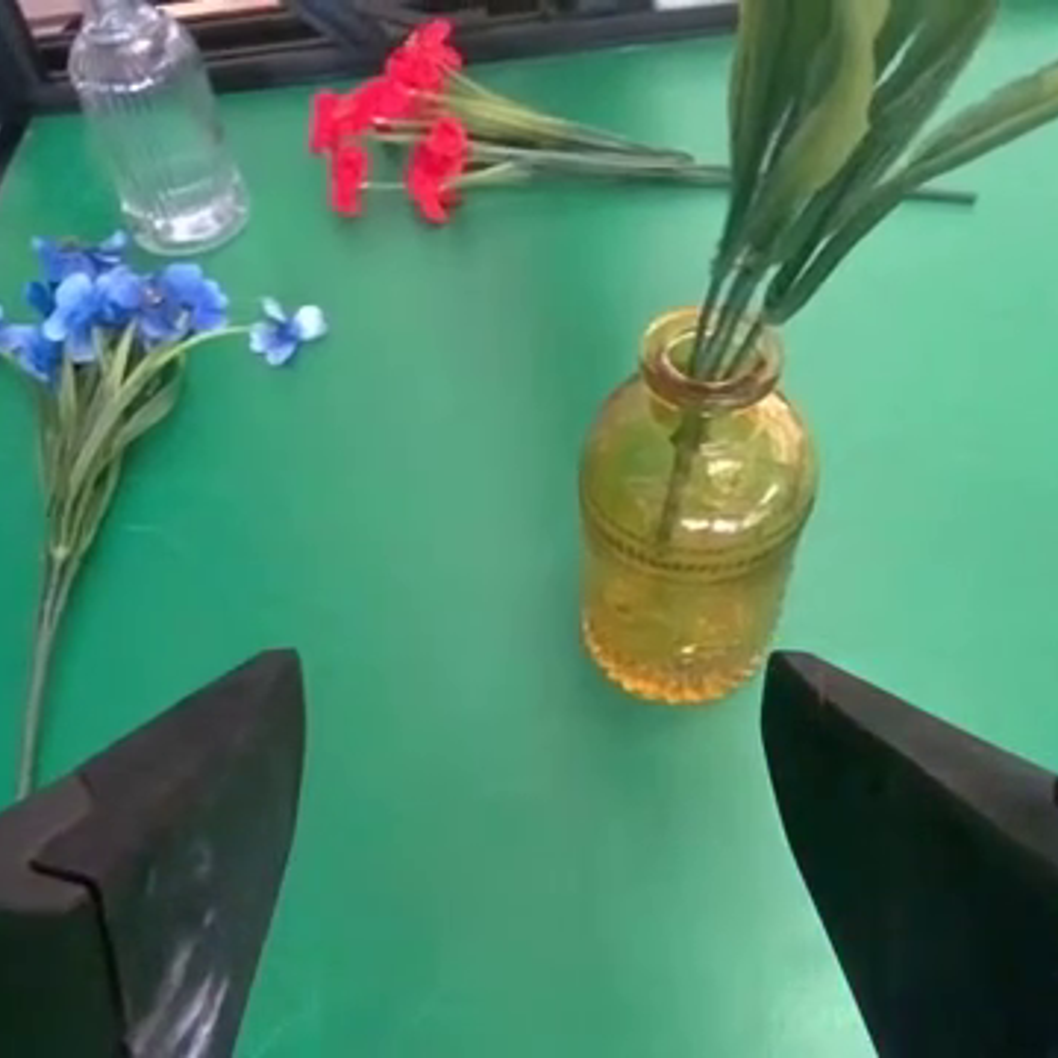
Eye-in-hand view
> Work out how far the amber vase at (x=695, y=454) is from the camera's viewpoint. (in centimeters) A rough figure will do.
Around 24 centimeters.
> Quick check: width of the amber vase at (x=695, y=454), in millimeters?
59 millimeters wide.
